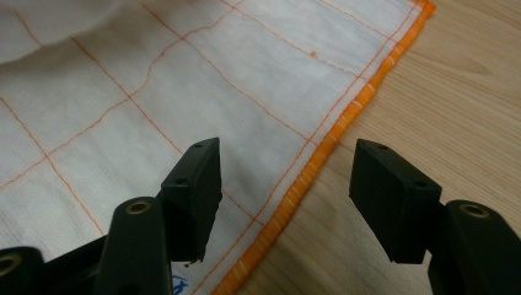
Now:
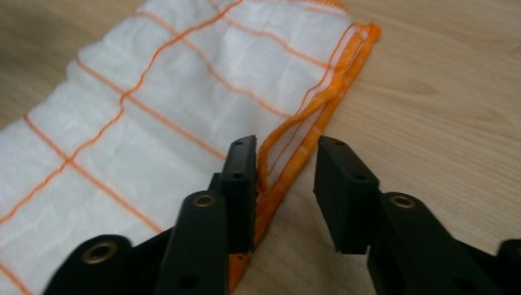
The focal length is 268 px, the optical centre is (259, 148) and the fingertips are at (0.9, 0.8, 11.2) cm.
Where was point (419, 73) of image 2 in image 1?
[473, 52]
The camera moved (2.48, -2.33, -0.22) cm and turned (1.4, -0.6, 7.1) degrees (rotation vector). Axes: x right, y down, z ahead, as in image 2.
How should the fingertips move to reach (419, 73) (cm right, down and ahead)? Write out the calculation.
Match in image 1: (473, 52)
Lens distortion: small
Corrected for the turn = (473, 52) rotated by (-1.4, 0.6, -7.1) degrees = (462, 33)
Parallax in x = 462 - 419 = 43 px
Pixels from centre = 462 - 259 = 203 px
Depth = (focal length * move right - pixels from centre * move ahead) / parallax = (268 * 2.48 - 203 * (-0.22)) / 43 = (664.64 - (-44.66)) / 43 = 709.3 / 43 = 16.5 cm
Right of the camera: about 10.0 cm
Down from the camera: about -4.7 cm
From the fingertips = (right, down, depth) - fingertips = (10.0, -4.7, 16.5) - (0.9, 0.8, 11.2) = (9.1, -5.5, 5.3) cm
If I closed now, would that point be between the fingertips? no
